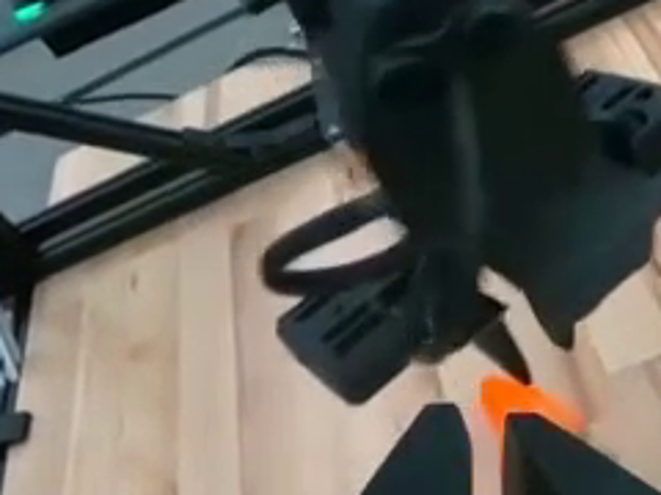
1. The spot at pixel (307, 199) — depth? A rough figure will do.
Approximately 0.72 m.
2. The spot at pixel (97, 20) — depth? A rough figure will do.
Approximately 1.04 m.
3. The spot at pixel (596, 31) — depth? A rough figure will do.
Approximately 0.69 m.
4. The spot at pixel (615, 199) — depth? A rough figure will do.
Approximately 0.27 m.
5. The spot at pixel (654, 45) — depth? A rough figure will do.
Approximately 0.65 m.
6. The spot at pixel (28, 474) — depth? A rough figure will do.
Approximately 0.65 m.
